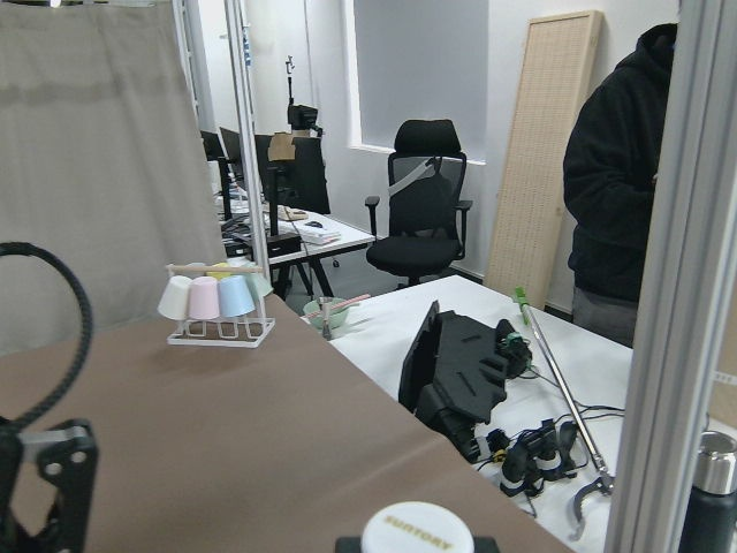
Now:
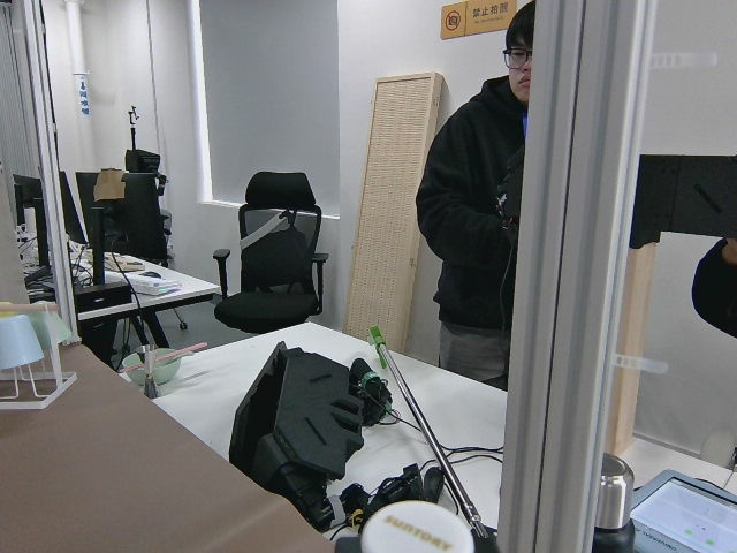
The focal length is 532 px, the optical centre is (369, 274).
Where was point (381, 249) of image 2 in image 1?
[527, 198]
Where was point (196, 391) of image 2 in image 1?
[362, 335]
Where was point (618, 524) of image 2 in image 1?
[726, 491]
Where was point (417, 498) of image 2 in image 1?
[552, 447]
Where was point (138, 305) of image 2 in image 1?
[307, 253]
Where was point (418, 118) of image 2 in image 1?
[572, 62]
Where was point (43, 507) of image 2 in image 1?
[270, 423]
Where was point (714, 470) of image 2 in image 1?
out of view
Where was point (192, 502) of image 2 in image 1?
[374, 431]
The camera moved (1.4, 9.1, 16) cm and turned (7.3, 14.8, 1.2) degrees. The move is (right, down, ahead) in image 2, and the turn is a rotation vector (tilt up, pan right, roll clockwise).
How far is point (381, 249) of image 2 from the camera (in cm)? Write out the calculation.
In image 1: (527, 198)
Lens distortion: small
With the camera's turn undone = (527, 198) rotated by (-7.3, -14.8, -1.2) degrees = (383, 267)
Parallax in y = 267 - 249 = 18 px
Pixels from centre = 267 - 274 = -7 px
Depth = (focal length × move down - pixels from centre × move ahead) / parallax = (532 × 9.1 - (-7) × 16) / 18 = (4841.2 - (-112)) / 18 = 4953.2 / 18 = 275.2 cm
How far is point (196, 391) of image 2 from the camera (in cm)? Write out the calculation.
In image 1: (362, 335)
Lens distortion: small
With the camera's turn undone = (362, 335) rotated by (-7.3, -14.8, -1.2) degrees = (221, 411)
Parallax in x = 221 - 196 = 25 px
Pixels from centre = 221 - 369 = -148 px
Depth = (focal length × move right - pixels from centre × move ahead) / parallax = (532 × 1.4 - (-148) × 16) / 25 = (744.8 - (-2368)) / 25 = 3112.8 / 25 = 124.5 cm
